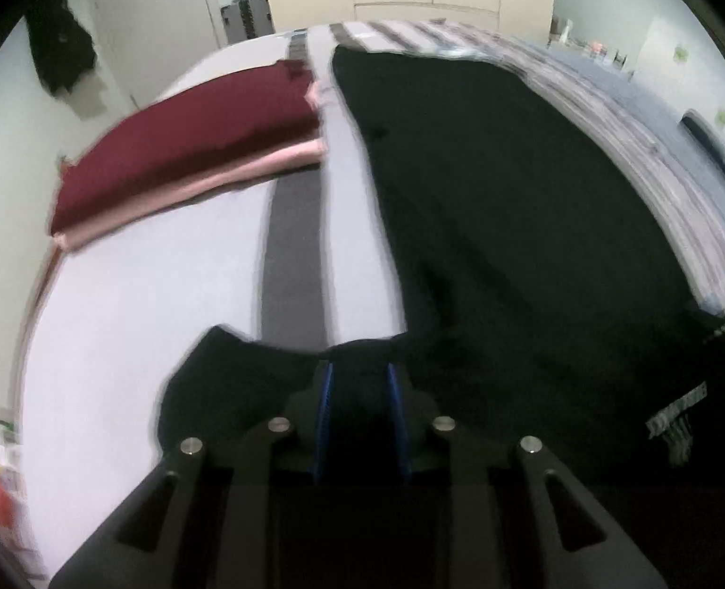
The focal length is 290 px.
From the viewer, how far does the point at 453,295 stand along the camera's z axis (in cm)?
13.8

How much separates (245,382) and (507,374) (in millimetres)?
120

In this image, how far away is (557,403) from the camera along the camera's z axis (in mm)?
109

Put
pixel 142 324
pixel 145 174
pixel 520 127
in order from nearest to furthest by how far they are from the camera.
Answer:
1. pixel 142 324
2. pixel 145 174
3. pixel 520 127

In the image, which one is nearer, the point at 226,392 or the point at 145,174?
the point at 226,392

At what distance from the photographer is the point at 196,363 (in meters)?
0.128

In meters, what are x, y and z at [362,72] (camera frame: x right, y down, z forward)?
(0.000, -0.271, 0.281)

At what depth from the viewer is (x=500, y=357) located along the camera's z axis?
0.122 metres

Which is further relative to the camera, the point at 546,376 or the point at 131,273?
the point at 131,273

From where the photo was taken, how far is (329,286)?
0.491 feet

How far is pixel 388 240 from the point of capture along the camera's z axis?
160mm

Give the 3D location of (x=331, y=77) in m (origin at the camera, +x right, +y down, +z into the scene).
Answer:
(-0.040, -0.284, 0.303)

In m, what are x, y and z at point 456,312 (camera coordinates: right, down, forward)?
(0.045, 0.008, 0.134)

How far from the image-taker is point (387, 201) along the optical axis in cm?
17.4

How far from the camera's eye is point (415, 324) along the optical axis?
132mm

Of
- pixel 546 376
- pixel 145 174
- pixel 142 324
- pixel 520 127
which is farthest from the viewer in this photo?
pixel 520 127

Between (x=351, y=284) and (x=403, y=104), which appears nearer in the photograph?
(x=351, y=284)

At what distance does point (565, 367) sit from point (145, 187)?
0.316m

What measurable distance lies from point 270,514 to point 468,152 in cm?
23.3

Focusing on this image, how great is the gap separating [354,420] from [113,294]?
0.196m

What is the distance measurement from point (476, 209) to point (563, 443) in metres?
0.139

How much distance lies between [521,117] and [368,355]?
28.7 cm

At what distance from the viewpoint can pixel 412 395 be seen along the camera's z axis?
0.092 meters
